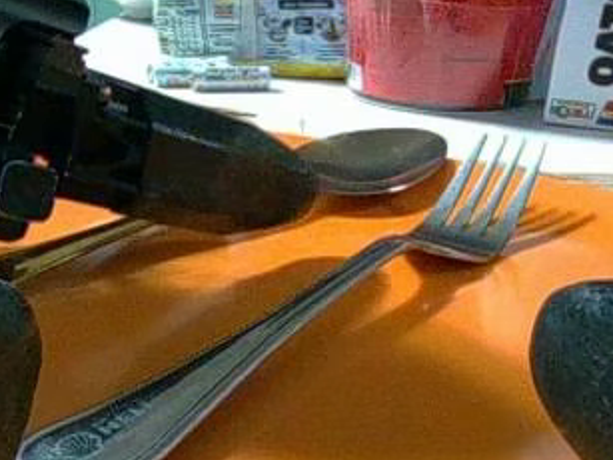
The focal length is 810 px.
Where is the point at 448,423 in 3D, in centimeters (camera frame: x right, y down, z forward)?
(2.5, 3.5, 14.6)

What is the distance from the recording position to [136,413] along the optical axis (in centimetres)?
13.6

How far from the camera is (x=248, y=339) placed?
0.507 feet

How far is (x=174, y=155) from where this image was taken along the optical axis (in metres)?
0.19

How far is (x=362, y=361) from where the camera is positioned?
6.42 inches

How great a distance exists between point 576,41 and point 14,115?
297 mm

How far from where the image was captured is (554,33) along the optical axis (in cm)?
40.9

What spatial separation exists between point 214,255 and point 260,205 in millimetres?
19

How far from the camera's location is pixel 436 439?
0.464 feet

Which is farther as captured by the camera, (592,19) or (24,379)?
(592,19)

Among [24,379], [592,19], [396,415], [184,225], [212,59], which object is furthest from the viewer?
[212,59]

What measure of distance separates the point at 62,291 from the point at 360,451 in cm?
8.8

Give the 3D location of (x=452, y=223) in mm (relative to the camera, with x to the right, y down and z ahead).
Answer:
(40, -2, 229)

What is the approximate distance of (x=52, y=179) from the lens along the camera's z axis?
6.47 inches

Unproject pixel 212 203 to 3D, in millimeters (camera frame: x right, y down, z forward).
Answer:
(-23, -7, 198)

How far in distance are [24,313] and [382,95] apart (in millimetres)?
352

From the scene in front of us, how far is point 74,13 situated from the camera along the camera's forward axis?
0.17 meters

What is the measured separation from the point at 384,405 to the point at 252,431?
0.03 m

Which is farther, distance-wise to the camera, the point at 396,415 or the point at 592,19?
the point at 592,19

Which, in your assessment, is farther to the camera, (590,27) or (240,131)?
(590,27)

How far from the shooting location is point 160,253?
212 millimetres

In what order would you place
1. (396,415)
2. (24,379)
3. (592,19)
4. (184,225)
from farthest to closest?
1. (592,19)
2. (184,225)
3. (396,415)
4. (24,379)
